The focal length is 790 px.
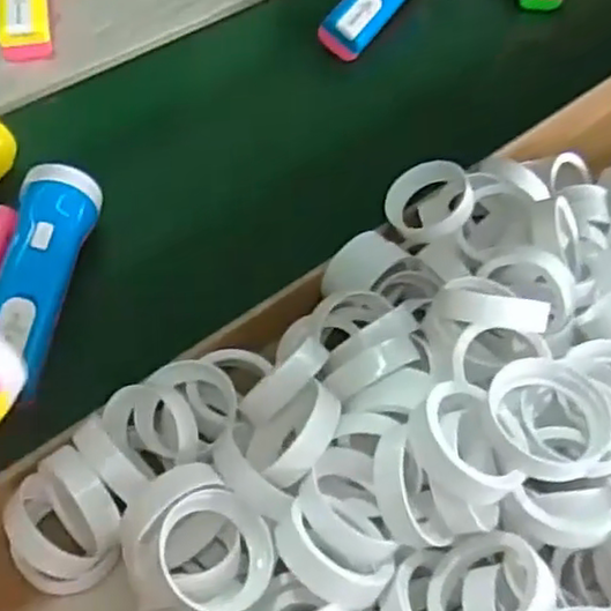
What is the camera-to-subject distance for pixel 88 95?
680mm

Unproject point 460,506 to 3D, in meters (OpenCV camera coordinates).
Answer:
(0.065, 0.084, 0.338)

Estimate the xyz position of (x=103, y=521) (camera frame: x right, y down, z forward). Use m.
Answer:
(-0.094, 0.100, 0.369)

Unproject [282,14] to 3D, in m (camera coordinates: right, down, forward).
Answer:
(-0.021, -0.270, 0.725)

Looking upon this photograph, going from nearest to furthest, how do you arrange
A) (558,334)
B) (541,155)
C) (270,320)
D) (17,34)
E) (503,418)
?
(503,418)
(558,334)
(270,320)
(541,155)
(17,34)

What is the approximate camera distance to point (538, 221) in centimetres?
45.6

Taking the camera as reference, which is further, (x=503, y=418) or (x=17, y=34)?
(x=17, y=34)

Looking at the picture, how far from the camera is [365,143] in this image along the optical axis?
72.1cm

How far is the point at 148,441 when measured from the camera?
412 millimetres

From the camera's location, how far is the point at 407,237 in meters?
0.499

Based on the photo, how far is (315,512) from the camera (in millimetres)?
353

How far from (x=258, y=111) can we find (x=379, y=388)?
15.86 inches

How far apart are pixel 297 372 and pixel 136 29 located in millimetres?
450

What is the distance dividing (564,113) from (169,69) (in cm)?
34.1

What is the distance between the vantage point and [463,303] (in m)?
0.391

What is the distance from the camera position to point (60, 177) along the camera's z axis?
536 mm

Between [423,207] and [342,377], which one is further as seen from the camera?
[423,207]

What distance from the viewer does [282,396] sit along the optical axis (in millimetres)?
393

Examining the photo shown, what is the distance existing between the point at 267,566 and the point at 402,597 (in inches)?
2.45

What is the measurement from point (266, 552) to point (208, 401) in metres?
0.092

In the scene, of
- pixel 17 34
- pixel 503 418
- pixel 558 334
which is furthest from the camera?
pixel 17 34

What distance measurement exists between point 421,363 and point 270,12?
45.6 centimetres

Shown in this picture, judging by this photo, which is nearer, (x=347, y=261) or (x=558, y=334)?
(x=558, y=334)
